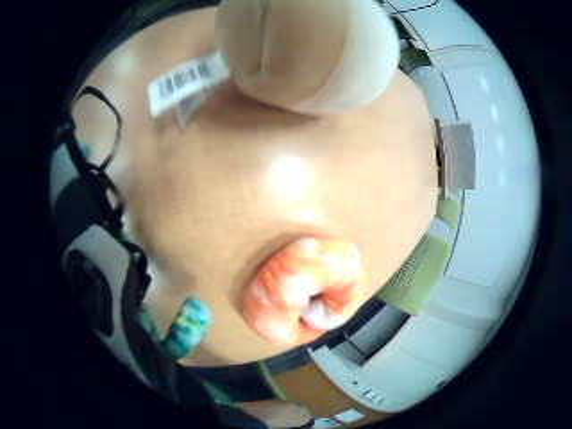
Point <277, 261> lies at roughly 8.2 centimetres from the camera.
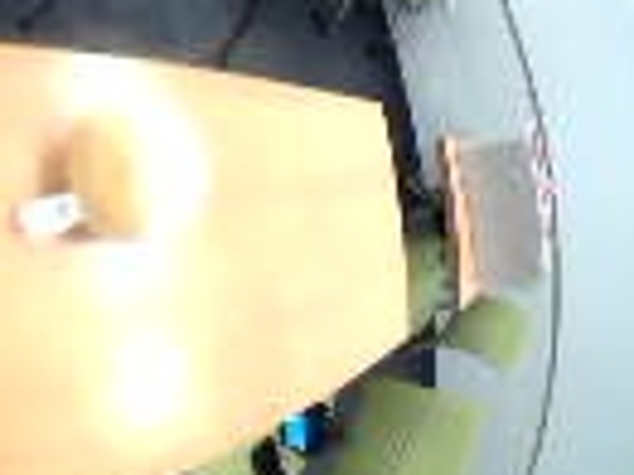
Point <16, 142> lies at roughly 22.1 centimetres from the camera.
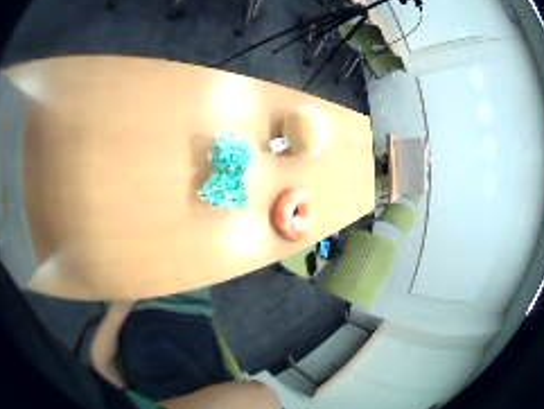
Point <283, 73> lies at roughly 115.7 centimetres from the camera.
